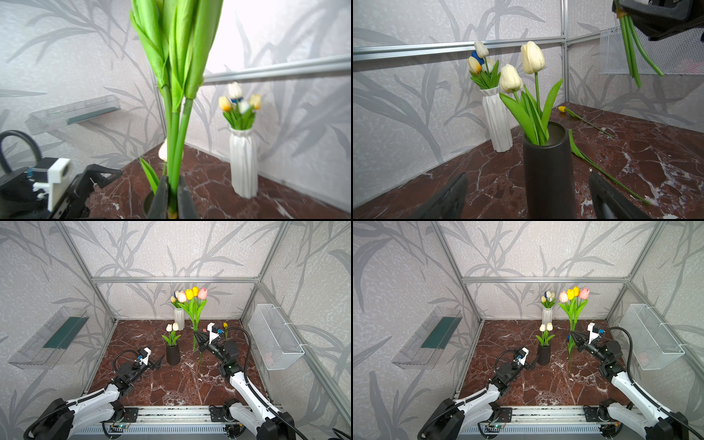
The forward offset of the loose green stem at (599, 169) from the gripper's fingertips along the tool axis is 185 millimetres.
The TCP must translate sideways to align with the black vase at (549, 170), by 30 millimetres right.
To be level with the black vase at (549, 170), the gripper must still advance 51 millimetres.
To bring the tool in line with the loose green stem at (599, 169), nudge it right.
